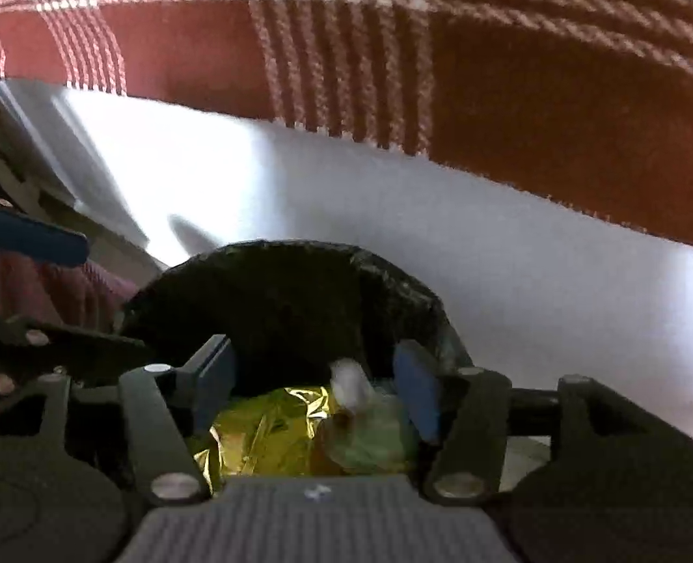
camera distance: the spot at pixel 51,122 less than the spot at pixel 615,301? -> nope
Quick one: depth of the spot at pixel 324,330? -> 371 mm
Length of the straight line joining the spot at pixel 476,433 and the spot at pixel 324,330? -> 302 mm
